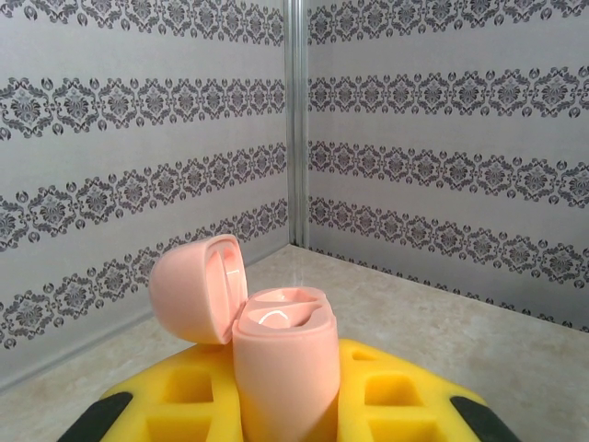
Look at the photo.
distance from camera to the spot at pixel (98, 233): 0.545 meters
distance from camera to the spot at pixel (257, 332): 0.062 meters
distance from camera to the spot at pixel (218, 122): 0.679 meters
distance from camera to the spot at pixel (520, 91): 0.559 meters
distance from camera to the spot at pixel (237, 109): 0.709 meters
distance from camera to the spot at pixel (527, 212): 0.599 meters
